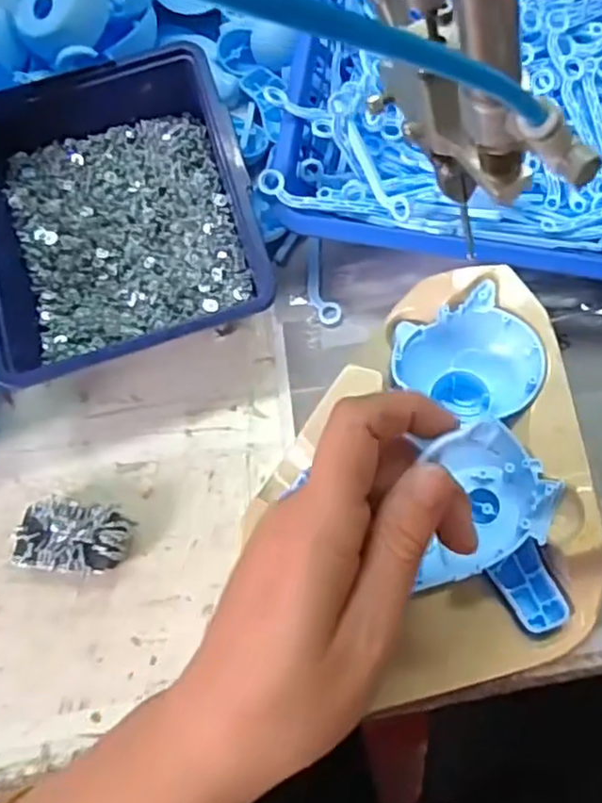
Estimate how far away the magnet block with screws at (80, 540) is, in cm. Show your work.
Opposite edges: (15, 529), (131, 546)
Actual size ≈ 5.9 cm
Size in the image = √((131 - 15)² + (546 - 529)²) = 117 px
Focal length ≈ 670 px
Distance from the camera = focal length · actual size / size in the image = 670 · 5.9 / 117 = 33.8 cm
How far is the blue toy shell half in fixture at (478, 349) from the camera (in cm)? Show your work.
Opposite edges: (390, 353), (546, 353)
Actual size ≈ 7.9 cm
Size in the image = 546 - 390 = 156 px
Distance from the camera = focal length · actual size / size in the image = 670 · 7.9 / 156 = 33.9 cm
